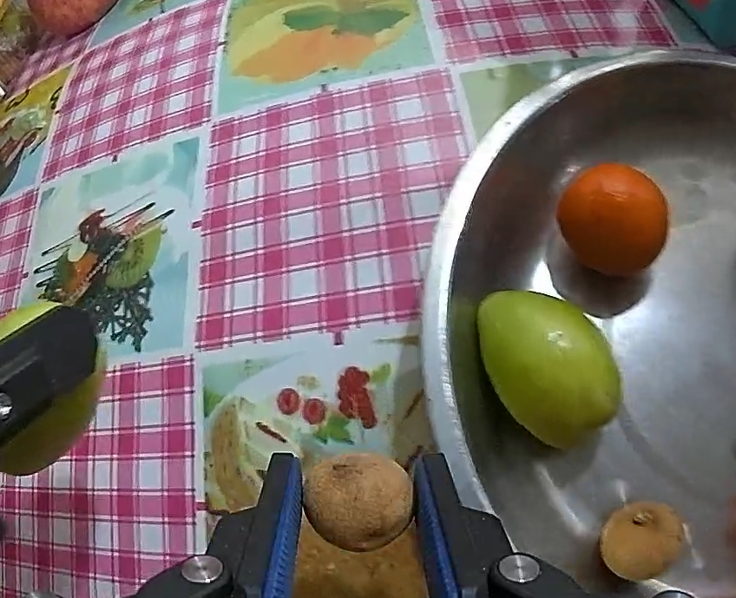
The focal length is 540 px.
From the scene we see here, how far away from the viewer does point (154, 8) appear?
1.084 ft

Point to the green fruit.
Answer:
[50,422]

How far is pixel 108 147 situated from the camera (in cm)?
27.6

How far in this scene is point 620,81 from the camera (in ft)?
0.597

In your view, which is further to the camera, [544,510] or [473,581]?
[544,510]

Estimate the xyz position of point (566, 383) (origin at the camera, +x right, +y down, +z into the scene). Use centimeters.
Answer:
(5.6, 2.3, 14.3)

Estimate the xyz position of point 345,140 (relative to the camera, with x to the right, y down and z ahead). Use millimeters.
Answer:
(-10, -73, 236)

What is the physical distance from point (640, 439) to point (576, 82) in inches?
5.21

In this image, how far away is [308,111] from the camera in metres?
0.248

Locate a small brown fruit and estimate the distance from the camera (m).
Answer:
(358, 500), 0.111 m

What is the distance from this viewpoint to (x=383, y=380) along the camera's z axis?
0.625ft

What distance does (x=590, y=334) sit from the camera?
148 millimetres

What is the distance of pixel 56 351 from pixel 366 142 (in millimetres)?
168

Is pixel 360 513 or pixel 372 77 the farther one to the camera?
pixel 372 77

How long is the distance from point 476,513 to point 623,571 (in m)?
0.077

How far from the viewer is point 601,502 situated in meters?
0.156

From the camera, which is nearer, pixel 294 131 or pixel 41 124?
pixel 294 131

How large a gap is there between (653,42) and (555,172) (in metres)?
0.116

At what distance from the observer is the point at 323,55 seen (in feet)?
0.852
